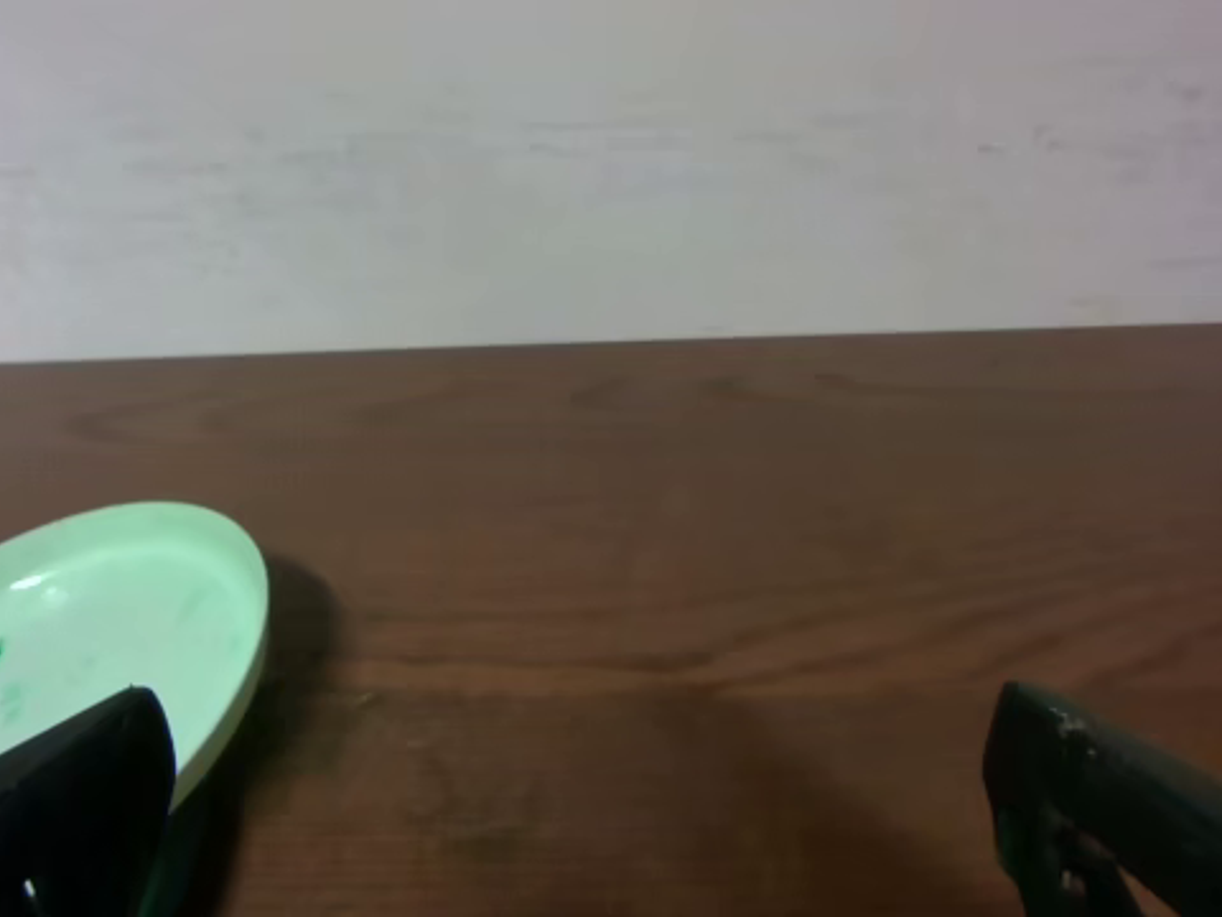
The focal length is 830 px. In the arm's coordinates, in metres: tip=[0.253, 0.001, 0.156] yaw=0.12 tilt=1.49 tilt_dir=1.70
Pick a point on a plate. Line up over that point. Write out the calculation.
Plate: at (11, 676)
Spot straight below the gripper: below the image
Gap right in the image ≈ -0.233 m
Gap up in the image ≈ 0.176 m
Image right, in the arm's axes = (cos(yaw), sin(yaw)) = (cos(0.12), sin(0.12)) = (0.993, 0.120)
Image up, in the arm's axes = (-sin(yaw), cos(yaw)) = (-0.120, 0.993)
Move = gap right × image right + gap up × image up = -0.233 × (0.993, 0.120) + 0.176 × (-0.120, 0.993) = (-0.252, 0.147) m
Target = tip + move = (0.253, 0.001) + (-0.252, 0.147) = (0.001, 0.148) m
Length of the move = √((-0.252)² + 0.147²) = 0.292 m
Lined up already (within 0.02 m)? 0.292 ≥ 0.02, so no
